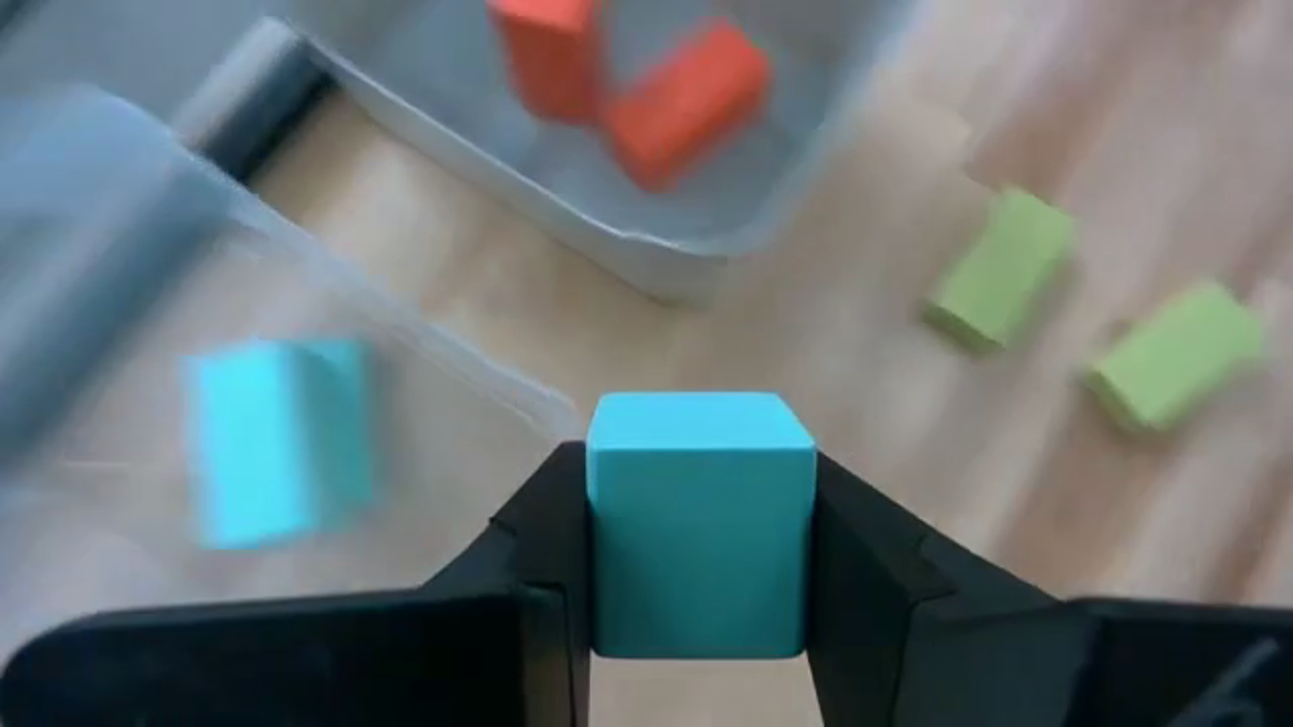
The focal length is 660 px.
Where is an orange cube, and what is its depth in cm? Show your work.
Pixel: (698, 93)
Edge pixels: (655, 66), (718, 141)
Apparent span = √((718 - 655)² + (141 - 66)²) = 98 px
Real span ≈ 3.5 cm
Depth = focal length · real span / apparent span = 660 · 3.5 / 98 = 23.6 cm
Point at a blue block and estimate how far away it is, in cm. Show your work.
Pixel: (702, 457)
Edge pixels: (594, 526), (809, 526)
Apparent span = 809 - 594 = 215 px
Real span ≈ 2.8 cm
Depth = focal length · real span / apparent span = 660 · 2.8 / 215 = 8.6 cm
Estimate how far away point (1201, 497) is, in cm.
24.0
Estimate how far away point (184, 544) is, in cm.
23.6
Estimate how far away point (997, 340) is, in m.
0.238
